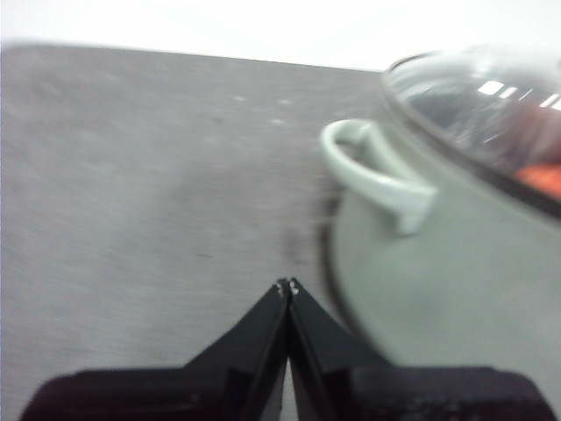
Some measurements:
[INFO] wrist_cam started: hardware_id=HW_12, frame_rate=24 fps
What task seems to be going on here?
Possibly reaching toward a covered pot.
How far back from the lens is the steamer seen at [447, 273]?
17.9 centimeters
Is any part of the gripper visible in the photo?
Yes, its dark fingers show at the bottom edge.
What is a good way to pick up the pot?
Hold it by its side handles and keep it level.
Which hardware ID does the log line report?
HW_12
